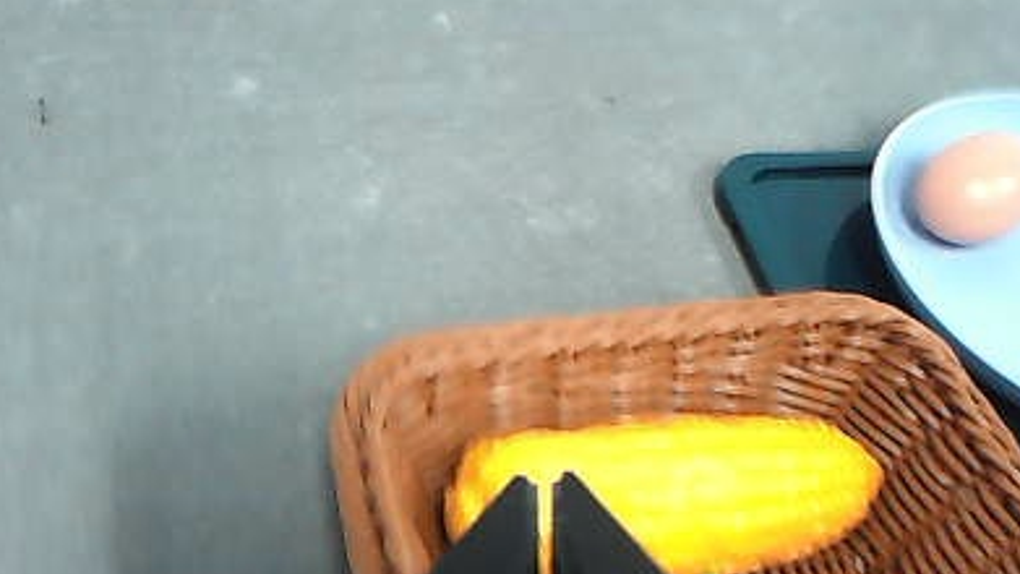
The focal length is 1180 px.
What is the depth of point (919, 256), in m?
0.50
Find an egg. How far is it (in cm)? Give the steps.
Position in the image: (982, 186)
Edge pixels: (957, 141), (1004, 234)
Size in pixels = √((1004 − 957)² + (234 − 141)²) = 104 px
Physical size ≈ 4.3 cm
Distance = focal length × physical size / size in pixels = 1180 × 4.3 / 104 = 48.8 cm
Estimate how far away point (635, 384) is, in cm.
37.0
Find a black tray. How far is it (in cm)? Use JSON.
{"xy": [796, 207], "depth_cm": 51.4}
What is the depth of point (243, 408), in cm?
39.4
